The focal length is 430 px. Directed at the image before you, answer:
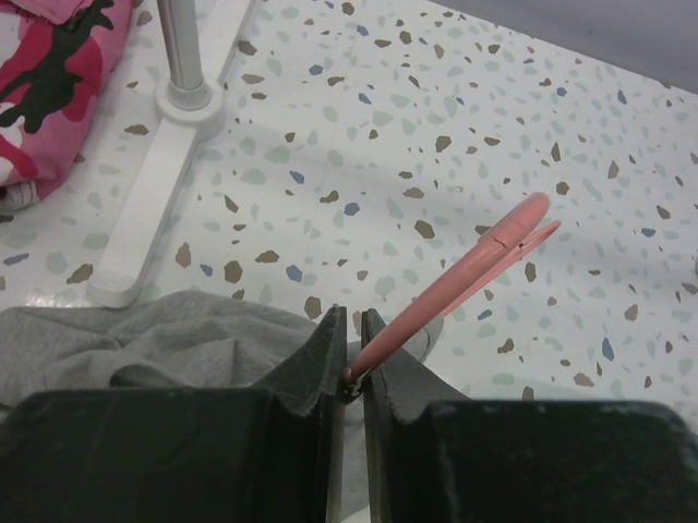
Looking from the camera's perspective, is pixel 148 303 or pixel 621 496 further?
pixel 148 303

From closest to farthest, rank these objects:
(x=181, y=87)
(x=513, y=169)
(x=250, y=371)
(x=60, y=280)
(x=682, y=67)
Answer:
(x=250, y=371), (x=60, y=280), (x=181, y=87), (x=513, y=169), (x=682, y=67)

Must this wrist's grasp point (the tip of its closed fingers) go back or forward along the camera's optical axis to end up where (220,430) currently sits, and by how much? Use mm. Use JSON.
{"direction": "back", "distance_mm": 117}

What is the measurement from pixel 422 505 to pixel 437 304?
0.06 meters

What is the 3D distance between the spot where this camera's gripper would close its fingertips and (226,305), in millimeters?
198

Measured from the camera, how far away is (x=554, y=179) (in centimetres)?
46.2

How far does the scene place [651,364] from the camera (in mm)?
415

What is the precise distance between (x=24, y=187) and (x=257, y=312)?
192 mm

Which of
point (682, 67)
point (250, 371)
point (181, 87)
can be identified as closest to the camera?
point (250, 371)

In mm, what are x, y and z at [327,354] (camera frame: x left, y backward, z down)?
(7, -99, 20)

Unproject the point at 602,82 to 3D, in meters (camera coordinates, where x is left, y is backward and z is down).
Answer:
(-0.307, -0.532, -0.233)

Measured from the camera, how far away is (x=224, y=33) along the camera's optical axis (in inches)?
15.82

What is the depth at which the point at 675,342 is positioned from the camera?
43.0 cm

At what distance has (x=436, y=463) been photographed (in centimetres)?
3.1

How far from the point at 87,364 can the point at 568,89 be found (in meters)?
0.56

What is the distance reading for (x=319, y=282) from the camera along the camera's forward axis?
36.3 cm

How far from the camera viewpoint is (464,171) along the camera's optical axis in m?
0.44

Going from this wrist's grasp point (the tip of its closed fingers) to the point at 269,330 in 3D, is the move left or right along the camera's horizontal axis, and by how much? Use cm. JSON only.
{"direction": "left", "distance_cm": 6.3}

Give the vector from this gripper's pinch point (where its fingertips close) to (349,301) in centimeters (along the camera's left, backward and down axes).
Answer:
(0.5, -21.5, 1.0)

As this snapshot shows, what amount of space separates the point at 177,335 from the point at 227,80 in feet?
0.83

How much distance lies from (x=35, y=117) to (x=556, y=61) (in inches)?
21.48

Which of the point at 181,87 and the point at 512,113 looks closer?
the point at 181,87

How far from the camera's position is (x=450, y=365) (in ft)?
1.20

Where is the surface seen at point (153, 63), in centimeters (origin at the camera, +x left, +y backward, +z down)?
(19.0, -39.4, -19.0)

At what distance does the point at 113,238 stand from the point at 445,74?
37.3 cm

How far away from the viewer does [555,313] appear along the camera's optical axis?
40.8 centimetres

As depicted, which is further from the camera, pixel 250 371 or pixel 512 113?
pixel 512 113
